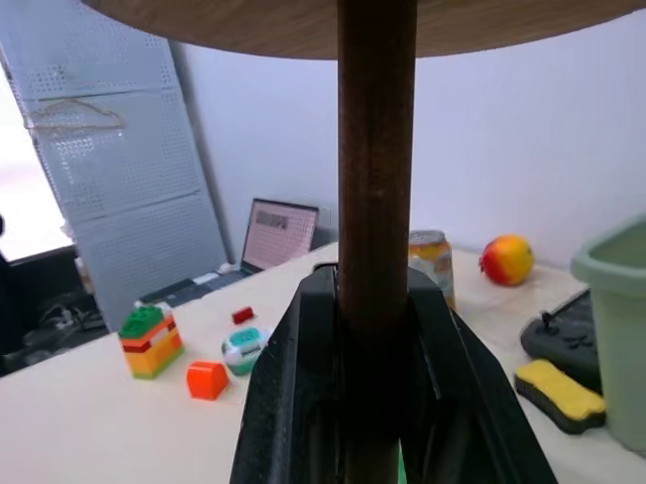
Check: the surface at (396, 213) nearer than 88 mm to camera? yes
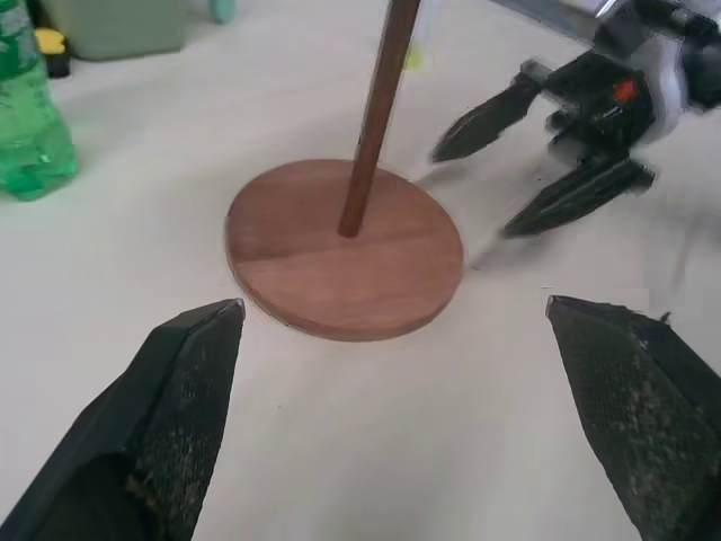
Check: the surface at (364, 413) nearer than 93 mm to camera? no
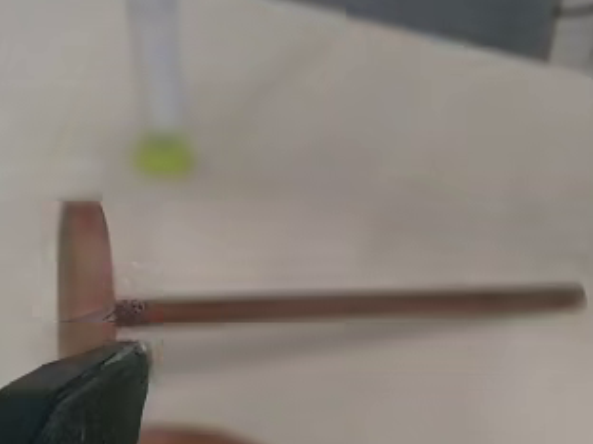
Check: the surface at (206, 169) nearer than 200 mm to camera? no
